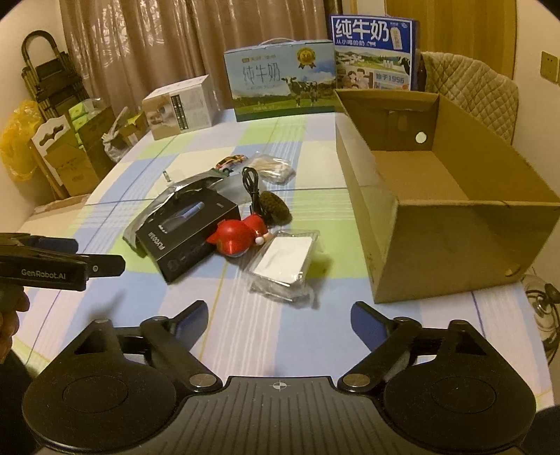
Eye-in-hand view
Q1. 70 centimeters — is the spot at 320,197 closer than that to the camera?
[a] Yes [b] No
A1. a

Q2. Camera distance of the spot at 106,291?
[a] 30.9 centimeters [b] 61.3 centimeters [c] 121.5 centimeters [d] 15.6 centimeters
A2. a

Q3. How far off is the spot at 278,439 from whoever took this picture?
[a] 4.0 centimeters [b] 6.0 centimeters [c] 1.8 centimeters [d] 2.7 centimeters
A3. a

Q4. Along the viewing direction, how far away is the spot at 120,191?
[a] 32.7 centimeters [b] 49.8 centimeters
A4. b

